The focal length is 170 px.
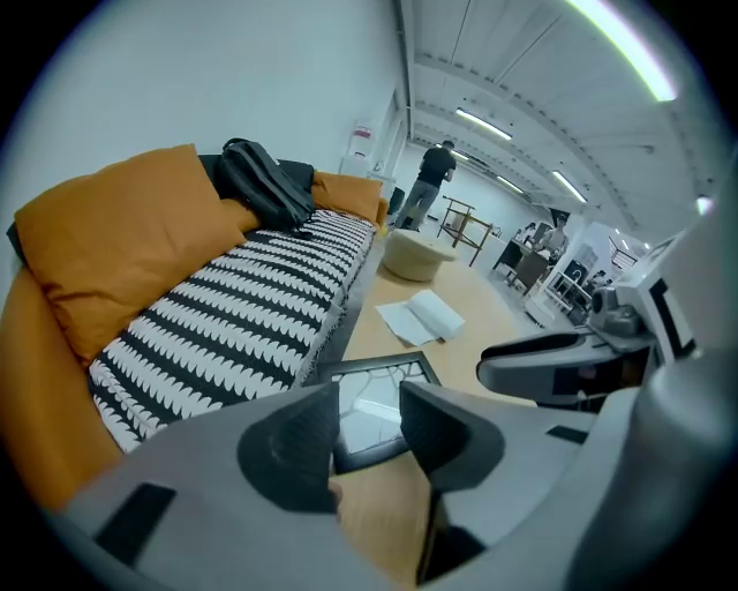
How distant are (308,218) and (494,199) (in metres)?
6.886

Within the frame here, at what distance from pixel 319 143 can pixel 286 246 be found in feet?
4.060

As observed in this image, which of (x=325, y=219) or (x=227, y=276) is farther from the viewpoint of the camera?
(x=325, y=219)

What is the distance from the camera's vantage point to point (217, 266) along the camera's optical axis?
0.362 m

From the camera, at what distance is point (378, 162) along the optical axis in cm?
310.5

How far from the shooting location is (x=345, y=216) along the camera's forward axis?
1.087m

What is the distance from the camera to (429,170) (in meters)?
2.186

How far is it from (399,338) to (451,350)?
10.1 cm

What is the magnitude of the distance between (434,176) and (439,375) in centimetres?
290.9

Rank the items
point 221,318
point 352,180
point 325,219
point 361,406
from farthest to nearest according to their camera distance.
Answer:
point 352,180, point 325,219, point 221,318, point 361,406

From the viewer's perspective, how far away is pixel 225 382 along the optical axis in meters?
0.197

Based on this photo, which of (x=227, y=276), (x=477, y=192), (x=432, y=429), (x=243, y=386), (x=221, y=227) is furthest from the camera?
(x=477, y=192)

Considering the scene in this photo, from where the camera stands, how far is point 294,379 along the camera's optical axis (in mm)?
268

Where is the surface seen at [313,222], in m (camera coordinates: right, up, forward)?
(-0.275, 0.376, 0.816)

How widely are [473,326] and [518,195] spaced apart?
7.427m

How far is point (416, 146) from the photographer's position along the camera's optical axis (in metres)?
4.460

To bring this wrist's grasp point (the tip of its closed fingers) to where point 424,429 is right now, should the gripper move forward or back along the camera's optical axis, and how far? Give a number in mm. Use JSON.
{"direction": "back", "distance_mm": 29}

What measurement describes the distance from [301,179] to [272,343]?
3.846 ft

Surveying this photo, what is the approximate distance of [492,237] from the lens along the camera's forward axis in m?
3.418

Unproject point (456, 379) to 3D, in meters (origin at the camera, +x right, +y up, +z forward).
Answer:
(0.134, -0.125, 0.233)

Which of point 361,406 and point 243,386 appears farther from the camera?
point 243,386

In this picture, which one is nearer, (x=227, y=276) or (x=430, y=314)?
(x=430, y=314)

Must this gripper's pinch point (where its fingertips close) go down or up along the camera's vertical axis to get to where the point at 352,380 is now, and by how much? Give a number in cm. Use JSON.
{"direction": "down", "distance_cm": 4.1}

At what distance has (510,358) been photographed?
103 millimetres

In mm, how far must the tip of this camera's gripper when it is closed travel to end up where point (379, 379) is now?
95

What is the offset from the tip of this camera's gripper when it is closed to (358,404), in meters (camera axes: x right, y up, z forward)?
(-0.018, -0.060, 0.055)

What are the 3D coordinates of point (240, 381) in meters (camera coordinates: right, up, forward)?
(-0.189, -0.126, 0.209)
